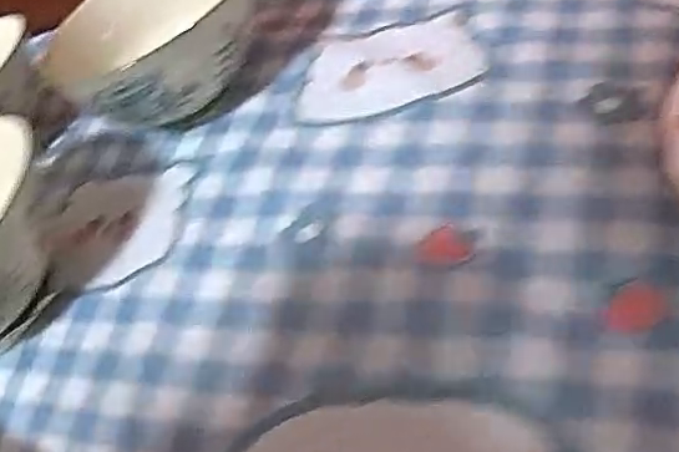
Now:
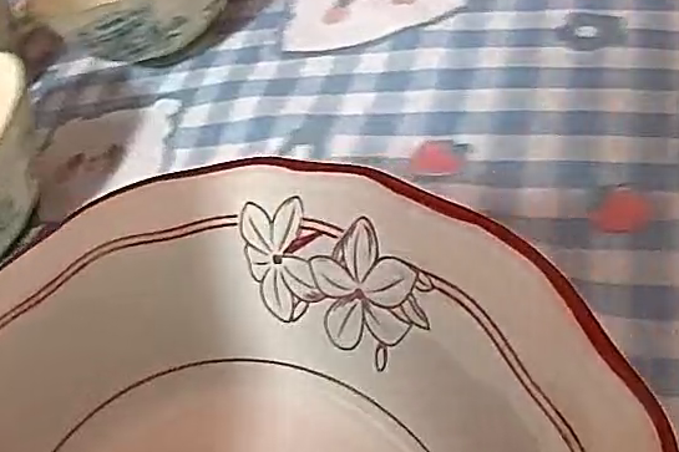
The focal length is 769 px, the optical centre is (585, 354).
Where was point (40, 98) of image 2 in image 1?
[58, 158]
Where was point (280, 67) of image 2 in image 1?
[296, 137]
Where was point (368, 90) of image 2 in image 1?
[382, 165]
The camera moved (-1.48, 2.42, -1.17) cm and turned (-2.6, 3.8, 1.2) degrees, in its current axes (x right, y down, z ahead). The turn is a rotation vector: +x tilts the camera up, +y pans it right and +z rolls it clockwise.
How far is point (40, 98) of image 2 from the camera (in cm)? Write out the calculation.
Match in image 1: (58, 158)
Lens distortion: too large to triangulate
Depth by eye ~ 35.1 cm
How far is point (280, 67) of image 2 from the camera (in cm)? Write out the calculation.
Match in image 1: (296, 137)
Lens distortion: too large to triangulate
Depth by eye ~ 33.8 cm
